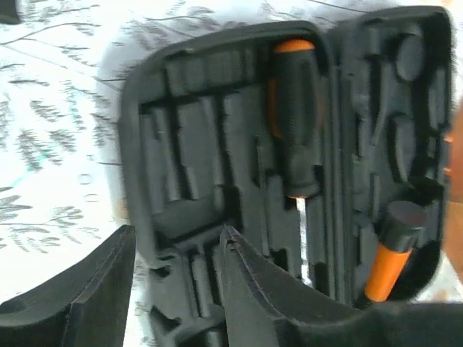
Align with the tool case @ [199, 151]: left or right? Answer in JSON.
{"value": "right"}
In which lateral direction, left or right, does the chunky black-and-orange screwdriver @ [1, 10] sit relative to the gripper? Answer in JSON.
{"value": "left"}
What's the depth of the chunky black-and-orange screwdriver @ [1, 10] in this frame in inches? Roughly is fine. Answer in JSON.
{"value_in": 6}
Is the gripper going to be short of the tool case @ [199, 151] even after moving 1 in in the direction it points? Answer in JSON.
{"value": true}
